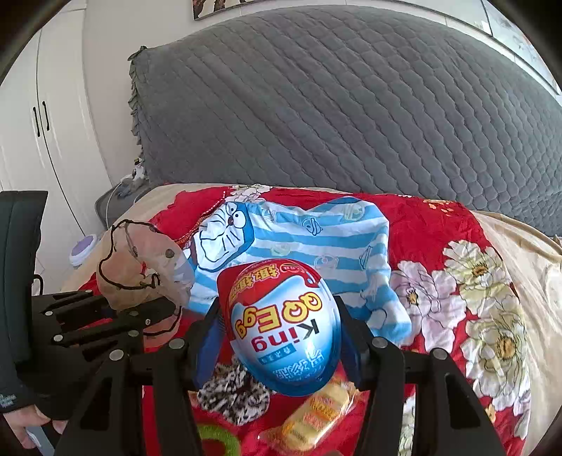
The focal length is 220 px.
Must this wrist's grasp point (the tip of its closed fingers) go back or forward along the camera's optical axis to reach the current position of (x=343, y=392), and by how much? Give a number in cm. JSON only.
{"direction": "forward", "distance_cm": 4.0}

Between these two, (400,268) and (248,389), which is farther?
(400,268)

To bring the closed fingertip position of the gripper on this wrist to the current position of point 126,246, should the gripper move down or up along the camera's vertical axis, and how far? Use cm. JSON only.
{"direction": "up", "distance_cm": 3.5}

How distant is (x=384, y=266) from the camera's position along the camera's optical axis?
245mm

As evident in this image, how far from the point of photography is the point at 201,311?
0.251 metres

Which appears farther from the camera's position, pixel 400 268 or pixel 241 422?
pixel 400 268

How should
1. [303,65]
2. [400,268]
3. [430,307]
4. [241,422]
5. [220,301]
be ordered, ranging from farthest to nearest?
[303,65] > [400,268] > [430,307] > [241,422] > [220,301]

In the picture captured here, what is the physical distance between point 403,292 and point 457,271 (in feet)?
0.370

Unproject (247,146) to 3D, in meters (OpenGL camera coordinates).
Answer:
(-0.092, 0.284, -0.571)

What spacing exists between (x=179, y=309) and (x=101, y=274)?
0.243 ft

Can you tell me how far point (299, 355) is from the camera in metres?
0.071

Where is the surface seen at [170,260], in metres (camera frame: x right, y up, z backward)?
(-0.086, -0.012, -0.156)

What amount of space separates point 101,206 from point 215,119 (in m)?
0.782

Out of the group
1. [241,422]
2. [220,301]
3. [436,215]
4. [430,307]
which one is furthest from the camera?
[436,215]

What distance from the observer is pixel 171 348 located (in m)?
0.068

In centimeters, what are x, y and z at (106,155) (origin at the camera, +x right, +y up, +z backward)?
(-123.6, 64.1, -107.1)

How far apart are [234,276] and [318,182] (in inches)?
20.61

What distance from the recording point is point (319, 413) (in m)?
0.155

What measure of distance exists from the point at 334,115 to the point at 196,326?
0.554m

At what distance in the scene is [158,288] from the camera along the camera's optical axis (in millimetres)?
147

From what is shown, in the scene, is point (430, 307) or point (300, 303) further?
point (430, 307)

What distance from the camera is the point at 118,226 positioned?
0.145 metres

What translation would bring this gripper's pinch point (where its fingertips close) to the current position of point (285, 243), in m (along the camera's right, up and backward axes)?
(0.009, 0.040, -0.247)

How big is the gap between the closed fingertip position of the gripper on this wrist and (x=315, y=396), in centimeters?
12.3

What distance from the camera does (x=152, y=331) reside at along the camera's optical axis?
140 millimetres

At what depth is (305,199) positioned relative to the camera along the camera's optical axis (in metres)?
0.479

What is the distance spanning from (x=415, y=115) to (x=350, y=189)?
28.3 cm
